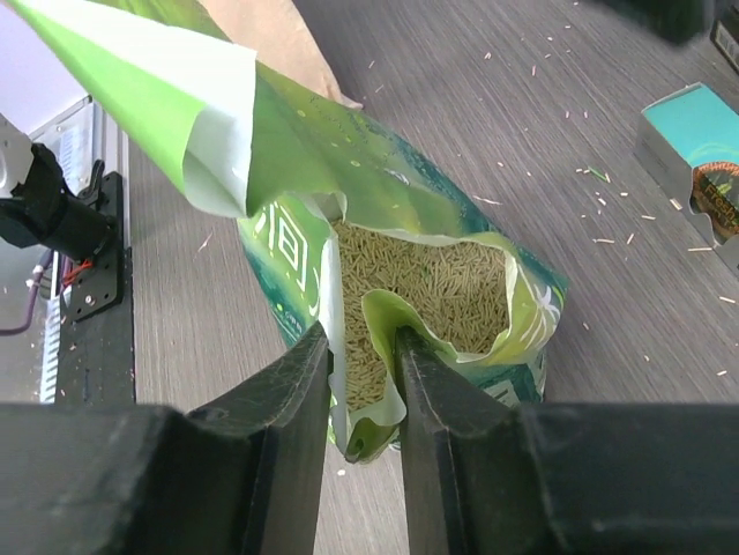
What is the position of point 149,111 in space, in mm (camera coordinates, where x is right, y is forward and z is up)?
(-45, 90, 33)

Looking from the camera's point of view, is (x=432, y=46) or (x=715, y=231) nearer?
(x=715, y=231)

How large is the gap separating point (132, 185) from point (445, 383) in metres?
0.592

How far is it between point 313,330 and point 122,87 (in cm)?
7.7

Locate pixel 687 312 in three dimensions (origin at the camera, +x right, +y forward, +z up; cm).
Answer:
(20.2, 28.6, -2.3)

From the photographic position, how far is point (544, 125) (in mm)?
379

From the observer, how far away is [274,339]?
39.7 cm

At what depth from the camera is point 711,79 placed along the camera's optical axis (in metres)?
0.339

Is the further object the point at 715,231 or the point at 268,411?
the point at 715,231

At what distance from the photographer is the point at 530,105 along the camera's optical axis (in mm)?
392

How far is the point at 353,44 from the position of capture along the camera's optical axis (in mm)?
514

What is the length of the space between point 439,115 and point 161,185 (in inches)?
13.60

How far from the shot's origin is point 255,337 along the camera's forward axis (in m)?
0.407

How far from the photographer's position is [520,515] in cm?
3.7

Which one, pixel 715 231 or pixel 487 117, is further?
pixel 487 117

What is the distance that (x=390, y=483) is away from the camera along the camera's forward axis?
314mm

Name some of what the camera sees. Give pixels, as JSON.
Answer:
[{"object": "clean litter", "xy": [450, 289]}]

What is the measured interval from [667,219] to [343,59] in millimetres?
373
